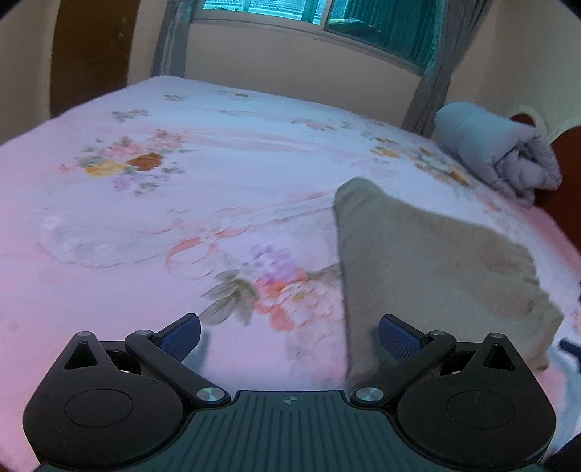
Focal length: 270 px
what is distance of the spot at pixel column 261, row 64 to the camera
It's roughly 1.367 meters from the lens.
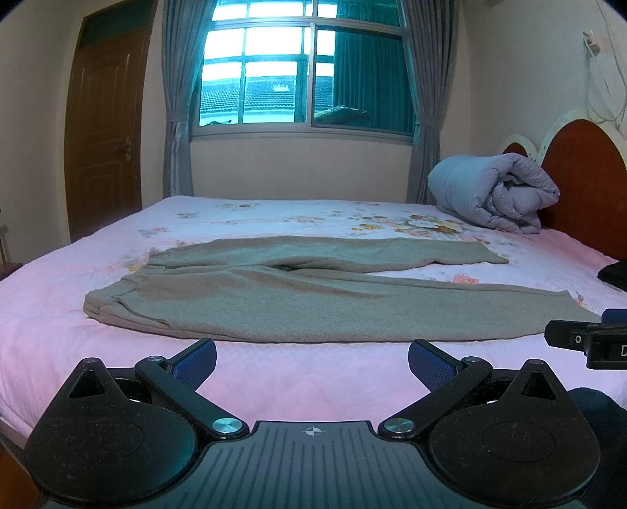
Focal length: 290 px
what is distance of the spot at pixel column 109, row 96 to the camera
It's roughly 1.509 meters from the lens.
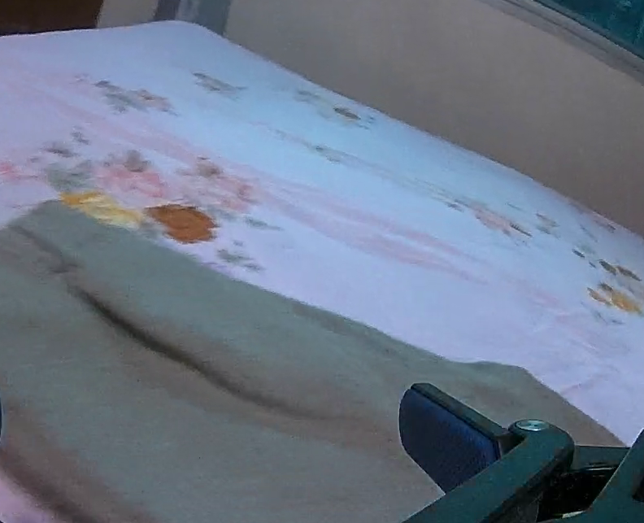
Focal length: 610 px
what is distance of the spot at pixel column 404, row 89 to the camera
It's roughly 1.796 meters from the lens.
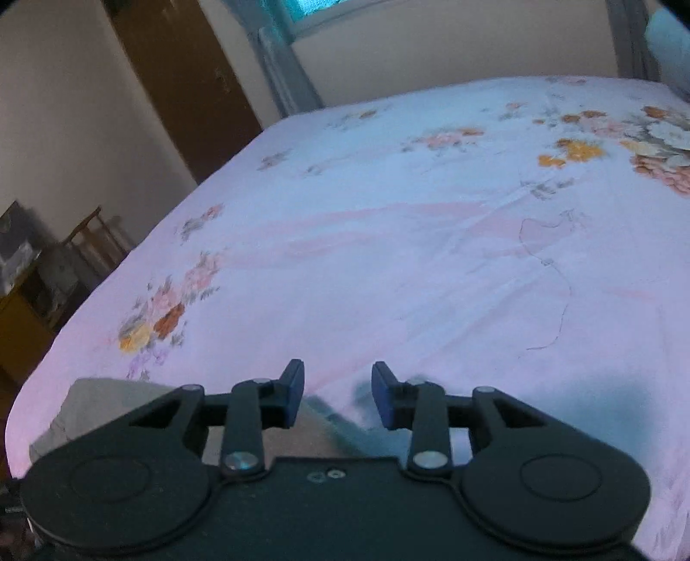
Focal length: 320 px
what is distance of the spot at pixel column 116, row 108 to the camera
It's roughly 1.550 meters from the lens.
